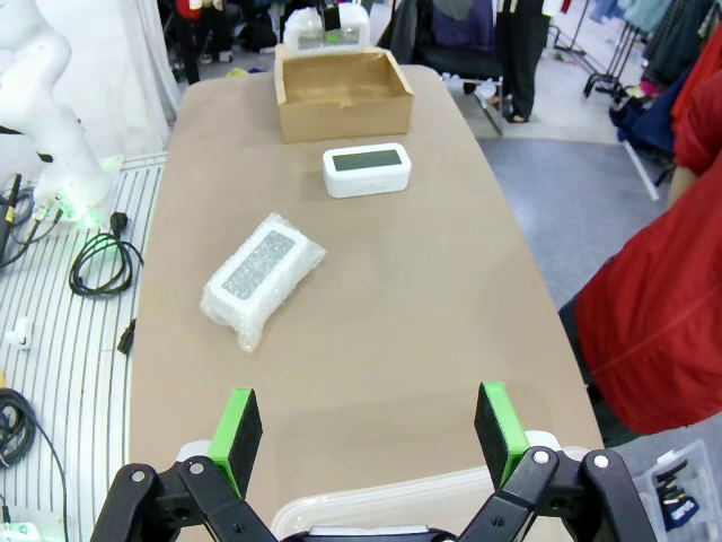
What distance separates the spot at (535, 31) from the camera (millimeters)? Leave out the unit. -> 1839
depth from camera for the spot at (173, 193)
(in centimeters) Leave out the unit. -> 64.5
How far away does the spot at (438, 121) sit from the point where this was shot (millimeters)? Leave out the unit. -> 788
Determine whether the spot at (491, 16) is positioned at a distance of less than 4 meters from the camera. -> Yep.
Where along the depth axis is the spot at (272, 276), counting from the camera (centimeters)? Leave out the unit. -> 50.0
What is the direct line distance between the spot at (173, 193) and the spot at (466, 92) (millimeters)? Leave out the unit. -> 2391
